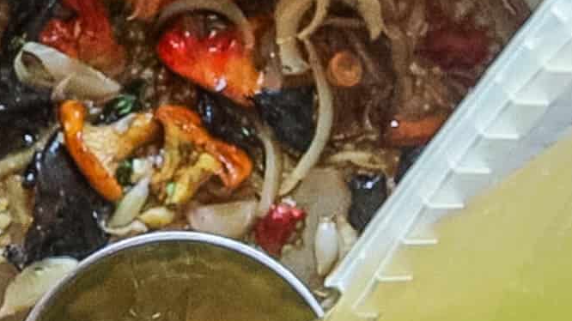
[request] how long the sliced onion at (319, 124) is? Give it in millimeters. A rough figure will do. Spell it out.
[reply] forty-seven millimetres
[request] Give me the range from the camera to the sliced onion at (319, 124). Give it in millimeters. A rough figure will do. Spell it out.
[reply] five hundred ninety-eight millimetres
